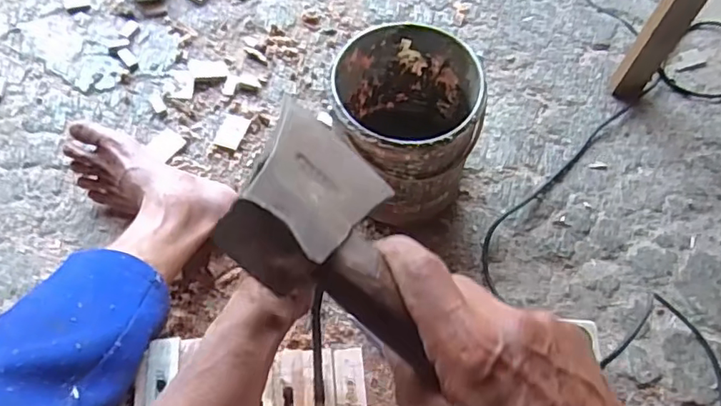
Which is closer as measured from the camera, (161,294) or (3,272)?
(161,294)

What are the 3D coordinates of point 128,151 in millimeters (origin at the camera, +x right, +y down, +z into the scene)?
(-290, -63, 729)

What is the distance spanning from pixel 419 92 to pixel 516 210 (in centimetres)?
20.9

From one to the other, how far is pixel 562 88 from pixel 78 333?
746 mm

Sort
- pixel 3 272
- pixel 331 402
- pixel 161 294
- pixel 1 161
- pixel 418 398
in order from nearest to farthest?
pixel 418 398 → pixel 331 402 → pixel 161 294 → pixel 3 272 → pixel 1 161

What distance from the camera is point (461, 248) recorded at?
2.474 ft

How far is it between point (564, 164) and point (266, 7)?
1.768ft

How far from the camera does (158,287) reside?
0.581 m

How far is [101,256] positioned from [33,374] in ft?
0.517

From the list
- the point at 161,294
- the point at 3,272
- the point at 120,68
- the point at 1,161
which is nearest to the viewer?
the point at 161,294

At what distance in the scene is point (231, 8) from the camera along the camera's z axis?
3.150 ft

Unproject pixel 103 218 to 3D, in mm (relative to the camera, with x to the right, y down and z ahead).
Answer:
(-339, 21, 761)

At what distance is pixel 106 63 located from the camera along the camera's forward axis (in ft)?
2.902

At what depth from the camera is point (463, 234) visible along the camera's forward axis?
0.766 metres

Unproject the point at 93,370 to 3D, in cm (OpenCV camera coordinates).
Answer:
(-22.1, 13.9, 47.5)

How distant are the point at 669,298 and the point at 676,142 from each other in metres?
0.254

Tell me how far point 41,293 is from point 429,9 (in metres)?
0.730

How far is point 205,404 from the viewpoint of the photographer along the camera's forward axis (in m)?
0.308

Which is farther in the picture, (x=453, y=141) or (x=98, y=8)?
(x=98, y=8)

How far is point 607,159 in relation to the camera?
0.830 metres

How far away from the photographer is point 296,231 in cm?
23.9

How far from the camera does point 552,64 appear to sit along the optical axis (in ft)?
3.022

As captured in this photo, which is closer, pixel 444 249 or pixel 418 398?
pixel 418 398
